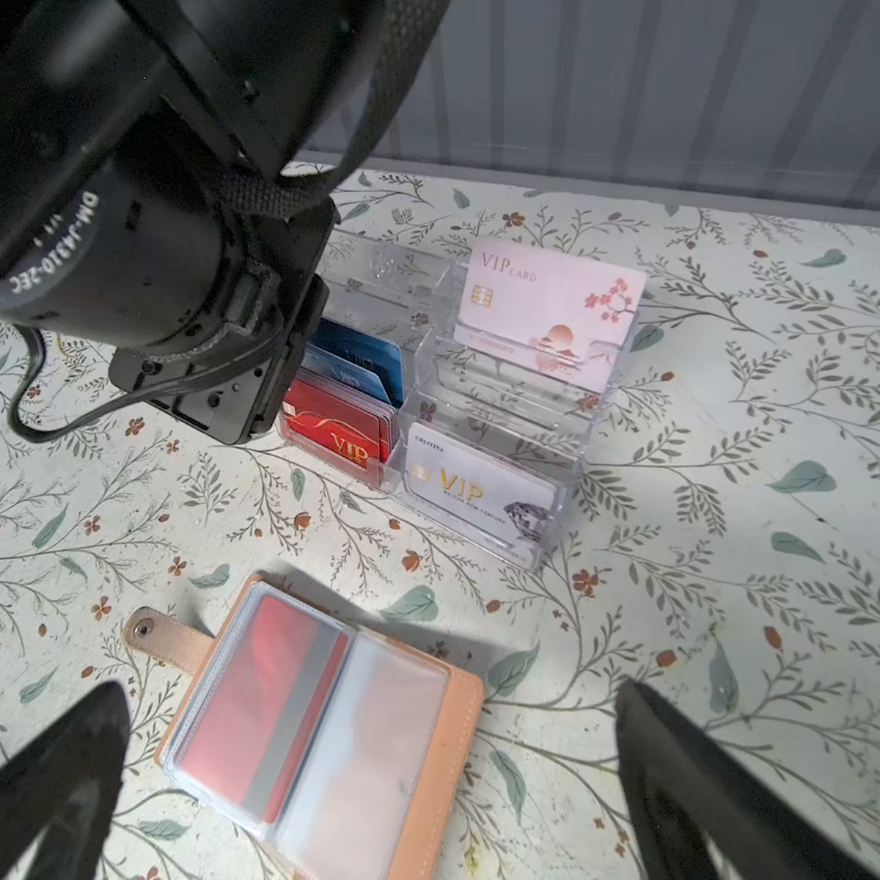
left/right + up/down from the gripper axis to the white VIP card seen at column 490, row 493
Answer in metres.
right 0.066 metres; down 0.063 metres
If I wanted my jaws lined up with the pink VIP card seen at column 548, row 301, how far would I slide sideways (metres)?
right 0.092 metres
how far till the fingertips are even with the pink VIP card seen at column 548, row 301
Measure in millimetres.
around 188 millimetres
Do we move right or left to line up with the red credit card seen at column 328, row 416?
left
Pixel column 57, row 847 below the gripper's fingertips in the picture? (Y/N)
Y
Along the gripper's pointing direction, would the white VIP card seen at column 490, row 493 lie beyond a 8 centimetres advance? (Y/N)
Y
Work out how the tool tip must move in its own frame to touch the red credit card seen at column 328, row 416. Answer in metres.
left 0.025 metres; down 0.049 metres; forward 0.225 metres
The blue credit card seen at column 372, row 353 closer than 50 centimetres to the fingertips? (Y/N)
Y
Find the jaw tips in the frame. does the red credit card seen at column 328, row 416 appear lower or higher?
higher
